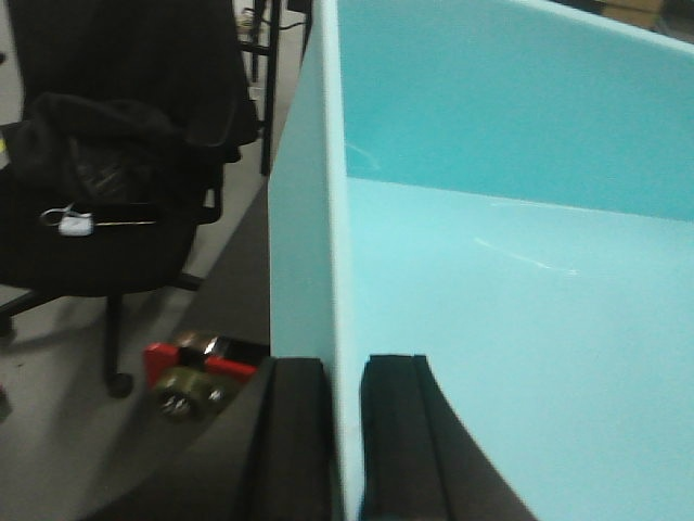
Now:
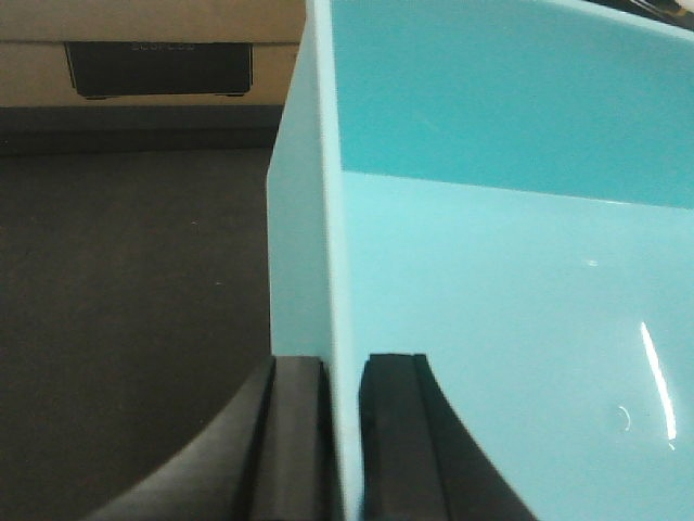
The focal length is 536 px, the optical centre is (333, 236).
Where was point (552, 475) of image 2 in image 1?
[551, 469]
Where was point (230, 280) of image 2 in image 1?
[231, 277]
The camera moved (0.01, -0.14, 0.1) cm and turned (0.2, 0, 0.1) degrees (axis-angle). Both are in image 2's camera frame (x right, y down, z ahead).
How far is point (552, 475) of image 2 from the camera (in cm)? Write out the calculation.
Match in image 1: (551, 469)
Lens distortion: small
With the camera's turn undone = (551, 469) rotated by (-0.2, 0, -0.1) degrees = (552, 471)
Shift in y = 471 − 475 = -4 px, too small to triangulate
Depth ≈ 21.6 cm
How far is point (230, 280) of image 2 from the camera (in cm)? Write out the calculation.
Match in image 1: (231, 277)
Lens distortion: small
With the camera's turn undone = (231, 277) rotated by (-0.2, 0, -0.1) degrees = (231, 279)
Shift in x = 231 − 230 = 1 px, too small to triangulate
Depth ≈ 68.2 cm
